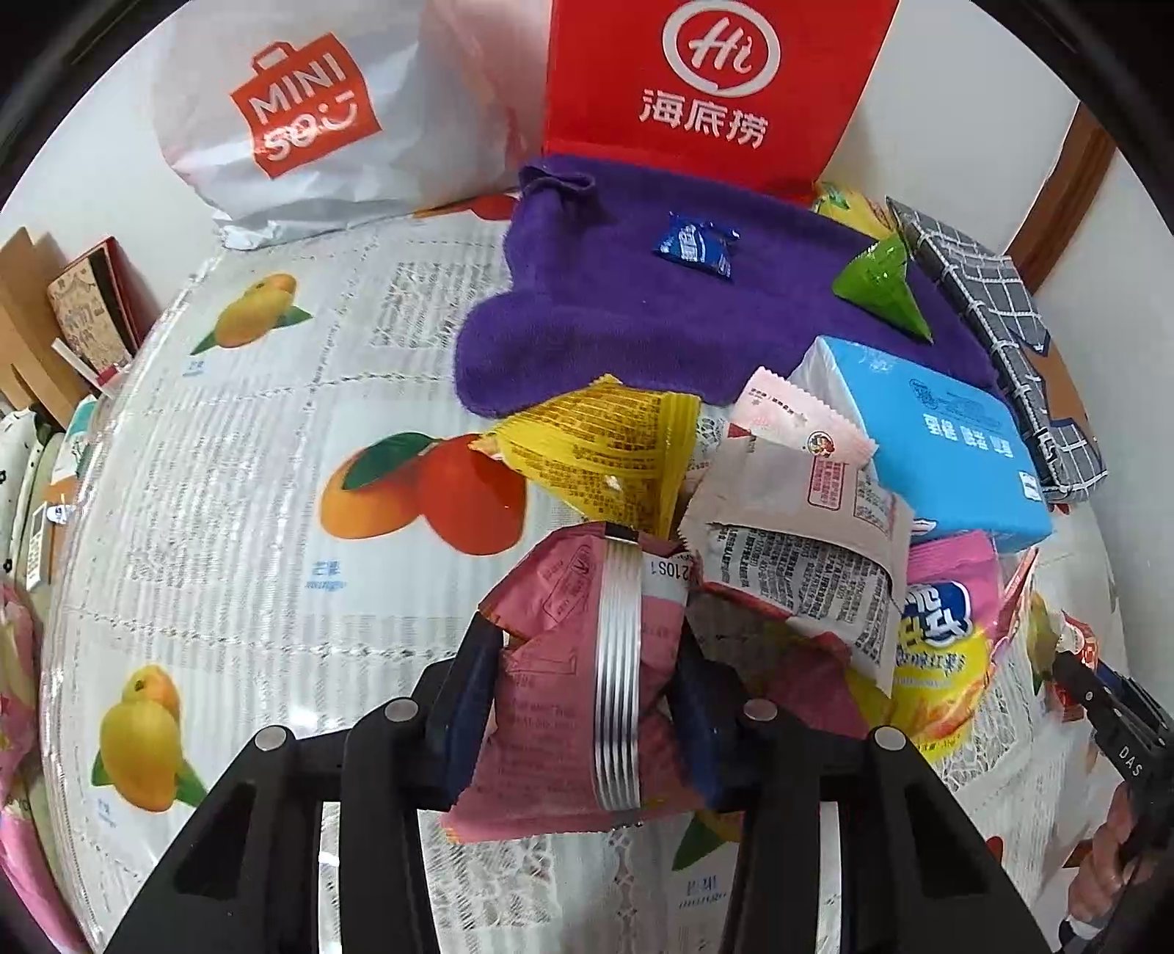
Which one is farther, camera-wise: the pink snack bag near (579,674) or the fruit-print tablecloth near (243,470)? fruit-print tablecloth
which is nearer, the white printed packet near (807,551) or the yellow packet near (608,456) white printed packet
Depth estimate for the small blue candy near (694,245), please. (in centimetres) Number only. 24.2
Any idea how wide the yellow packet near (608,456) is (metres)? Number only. 0.042
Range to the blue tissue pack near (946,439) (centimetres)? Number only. 13.7
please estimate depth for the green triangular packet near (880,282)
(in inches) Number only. 9.5
